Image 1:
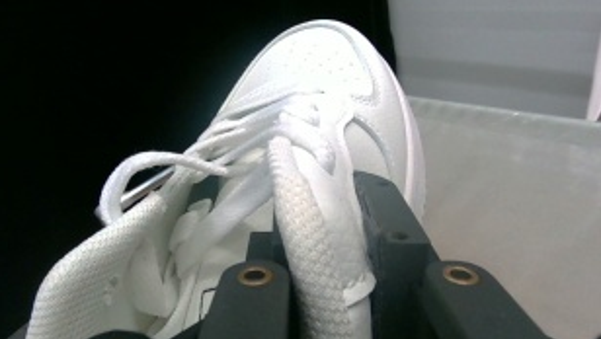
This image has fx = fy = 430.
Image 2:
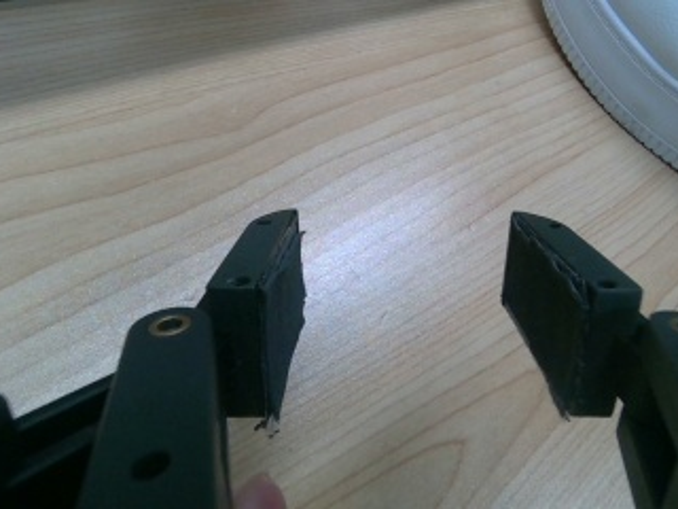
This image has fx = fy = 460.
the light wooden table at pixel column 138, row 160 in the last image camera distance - 14.6 cm
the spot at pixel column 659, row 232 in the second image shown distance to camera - 18.6 cm
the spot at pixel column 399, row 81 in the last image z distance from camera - 19.0 cm
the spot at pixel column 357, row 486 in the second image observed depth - 11.7 cm
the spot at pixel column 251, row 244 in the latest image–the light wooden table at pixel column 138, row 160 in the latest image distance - 7.5 cm
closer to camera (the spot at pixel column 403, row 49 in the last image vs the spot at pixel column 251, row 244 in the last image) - The spot at pixel column 251, row 244 in the last image
